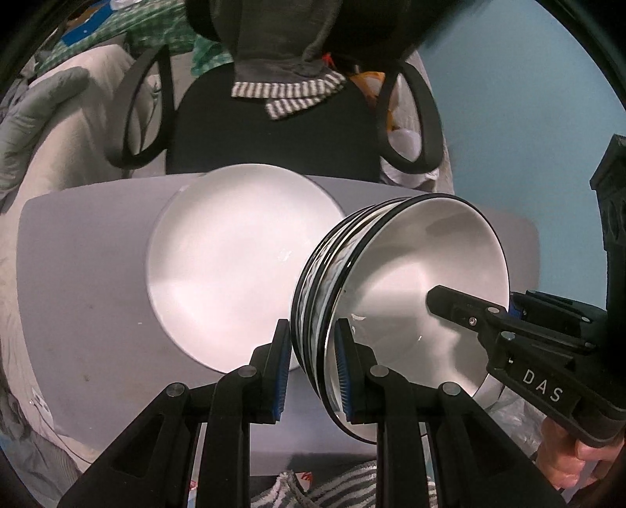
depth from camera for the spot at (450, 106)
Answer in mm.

560 mm

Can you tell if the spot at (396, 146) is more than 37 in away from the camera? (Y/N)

N

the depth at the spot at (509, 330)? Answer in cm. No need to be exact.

8 cm

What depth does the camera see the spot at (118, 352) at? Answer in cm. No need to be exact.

19 cm

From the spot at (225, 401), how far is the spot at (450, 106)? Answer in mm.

886 mm

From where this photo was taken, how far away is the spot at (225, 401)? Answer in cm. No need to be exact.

6 cm

